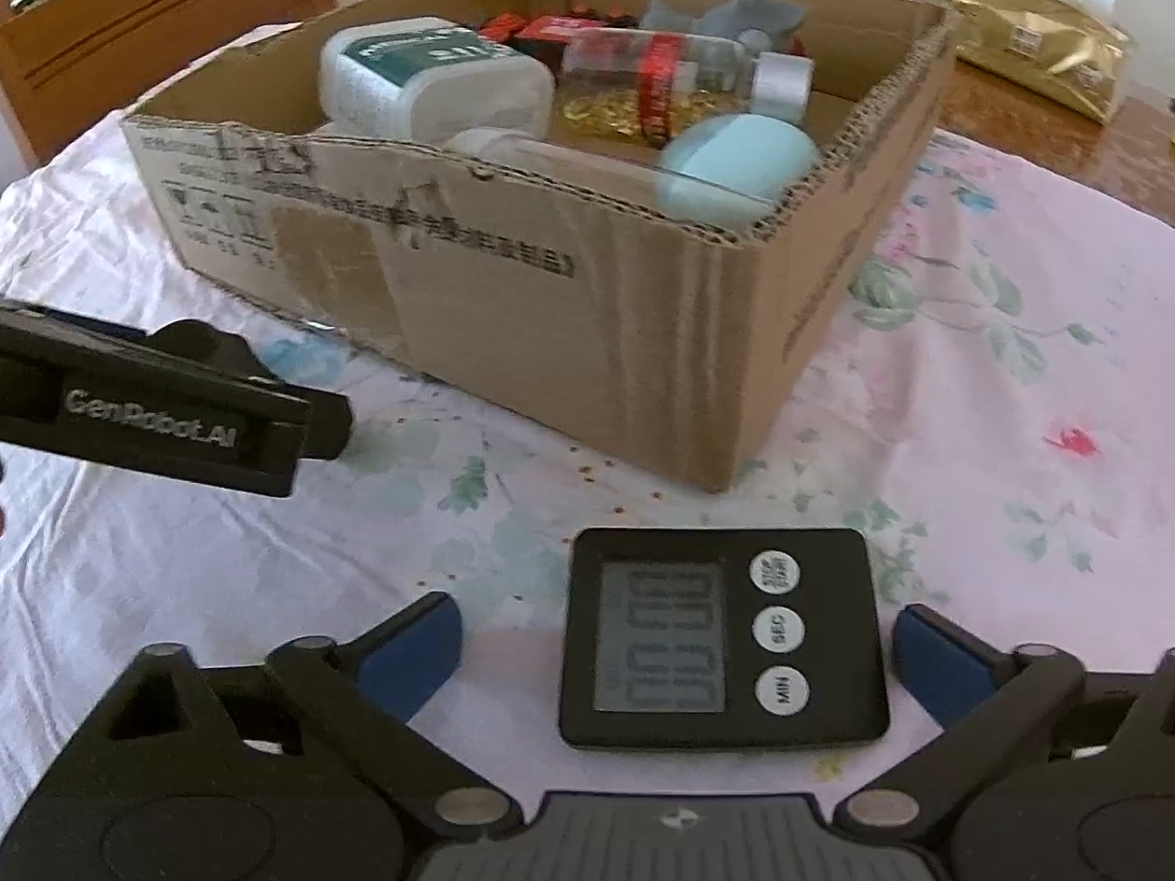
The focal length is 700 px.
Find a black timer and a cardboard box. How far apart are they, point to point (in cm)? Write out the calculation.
Black timer: at (700, 635), depth ≈ 14.3 cm
Cardboard box: at (658, 340), depth ≈ 13.4 cm
Difference across the image ≈ 6.1 cm
Depth difference = 14.3 - 13.4 = 0.9 cm
Total distance = sqrt(difference across the image^2 + depth difference^2) = sqrt(6.1^2 + 0.9^2) = 6.2 cm
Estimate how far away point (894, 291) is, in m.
0.23
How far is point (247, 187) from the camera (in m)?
0.16
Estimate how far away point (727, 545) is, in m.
0.16
